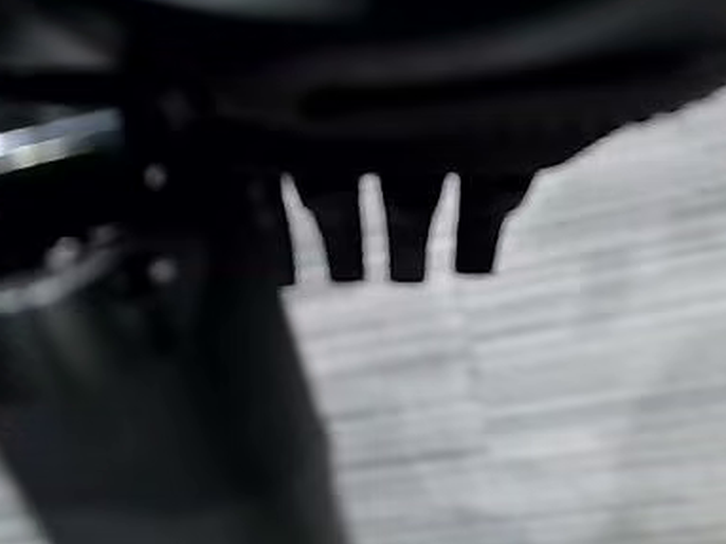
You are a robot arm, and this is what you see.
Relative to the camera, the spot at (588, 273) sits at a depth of 0.594 m.
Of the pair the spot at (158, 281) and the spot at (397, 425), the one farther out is the spot at (397, 425).
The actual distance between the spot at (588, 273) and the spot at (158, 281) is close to 0.592 m.
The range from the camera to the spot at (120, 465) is 0.069 m.
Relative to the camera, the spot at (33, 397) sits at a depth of 0.062 m.
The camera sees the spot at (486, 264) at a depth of 0.166 m.
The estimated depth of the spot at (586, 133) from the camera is 0.068 m.
